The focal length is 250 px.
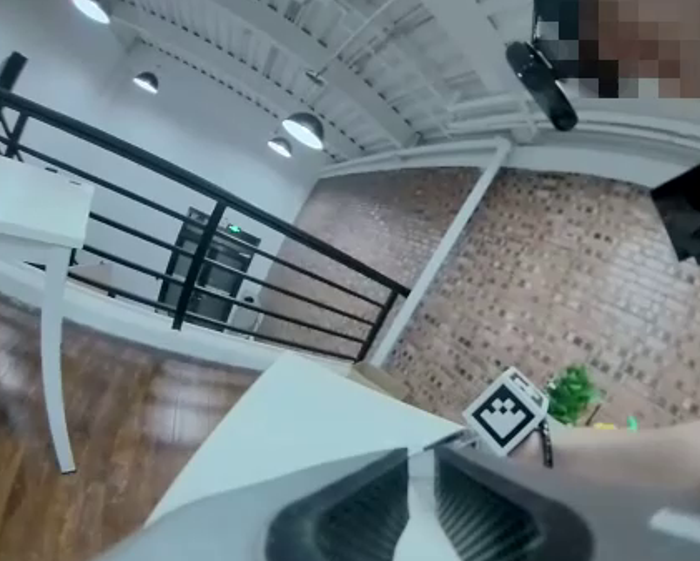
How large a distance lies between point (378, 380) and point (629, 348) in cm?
160.9

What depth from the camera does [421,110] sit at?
103.05 inches

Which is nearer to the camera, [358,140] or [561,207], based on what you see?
[561,207]

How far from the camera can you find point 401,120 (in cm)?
288.3

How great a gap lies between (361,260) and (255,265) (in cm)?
376.6

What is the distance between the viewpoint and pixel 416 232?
2.360m

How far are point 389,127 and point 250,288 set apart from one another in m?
4.634

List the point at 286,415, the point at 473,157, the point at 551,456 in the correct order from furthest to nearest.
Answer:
the point at 473,157 → the point at 286,415 → the point at 551,456

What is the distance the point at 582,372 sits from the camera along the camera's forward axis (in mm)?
496

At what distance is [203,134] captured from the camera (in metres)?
4.383

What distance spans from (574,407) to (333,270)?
307.9 cm

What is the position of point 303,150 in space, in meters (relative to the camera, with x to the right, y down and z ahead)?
(-1.074, -2.813, 5.360)

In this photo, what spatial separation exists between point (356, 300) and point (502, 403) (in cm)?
252.2

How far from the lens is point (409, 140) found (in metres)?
3.010

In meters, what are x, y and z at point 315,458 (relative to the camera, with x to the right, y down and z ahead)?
(-0.048, 0.196, 0.242)

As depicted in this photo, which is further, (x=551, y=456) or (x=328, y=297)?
(x=328, y=297)

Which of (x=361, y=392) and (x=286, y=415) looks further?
(x=361, y=392)

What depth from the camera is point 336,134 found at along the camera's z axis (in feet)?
13.732

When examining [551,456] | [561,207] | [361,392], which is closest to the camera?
[551,456]

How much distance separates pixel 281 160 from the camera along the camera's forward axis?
5.256 meters

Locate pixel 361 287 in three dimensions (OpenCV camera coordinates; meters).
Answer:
(0.123, 0.069, 2.733)

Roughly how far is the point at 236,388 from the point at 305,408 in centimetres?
128.9

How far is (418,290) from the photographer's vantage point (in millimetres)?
1835
